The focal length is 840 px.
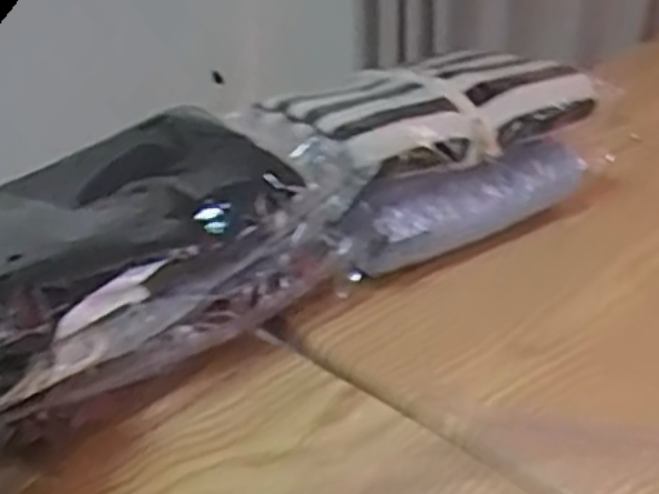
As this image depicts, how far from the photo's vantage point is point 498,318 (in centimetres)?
64.7

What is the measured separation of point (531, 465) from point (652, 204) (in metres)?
0.49

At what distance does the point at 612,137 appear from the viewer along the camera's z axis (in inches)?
34.66

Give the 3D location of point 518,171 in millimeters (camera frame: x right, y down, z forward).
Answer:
(153, -61, 675)

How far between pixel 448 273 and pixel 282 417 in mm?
207

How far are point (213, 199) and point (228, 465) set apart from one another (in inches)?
6.41

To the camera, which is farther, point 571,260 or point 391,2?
point 391,2

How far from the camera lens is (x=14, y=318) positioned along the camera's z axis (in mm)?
452

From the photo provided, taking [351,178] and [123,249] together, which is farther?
[351,178]

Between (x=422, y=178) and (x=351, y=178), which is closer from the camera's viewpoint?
(x=351, y=178)

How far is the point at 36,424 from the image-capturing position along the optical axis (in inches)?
18.41

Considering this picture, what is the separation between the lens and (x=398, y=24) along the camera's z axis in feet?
5.76

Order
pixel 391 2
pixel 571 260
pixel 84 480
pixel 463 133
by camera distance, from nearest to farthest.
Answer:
pixel 84 480, pixel 463 133, pixel 571 260, pixel 391 2

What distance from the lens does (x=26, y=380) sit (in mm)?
460

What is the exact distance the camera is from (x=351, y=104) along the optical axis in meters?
0.65

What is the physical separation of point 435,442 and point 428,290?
6.49 inches

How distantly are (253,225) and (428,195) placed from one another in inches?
6.45

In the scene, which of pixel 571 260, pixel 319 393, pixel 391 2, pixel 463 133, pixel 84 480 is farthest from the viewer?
pixel 391 2

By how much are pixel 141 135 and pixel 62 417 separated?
0.663 feet

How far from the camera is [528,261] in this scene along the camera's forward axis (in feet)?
2.28

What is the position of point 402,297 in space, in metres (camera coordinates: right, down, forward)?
(0.054, 0.037, 0.623)

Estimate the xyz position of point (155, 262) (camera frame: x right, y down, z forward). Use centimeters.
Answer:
(-10.2, 0.9, 49.4)

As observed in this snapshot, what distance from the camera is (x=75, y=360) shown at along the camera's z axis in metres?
0.48
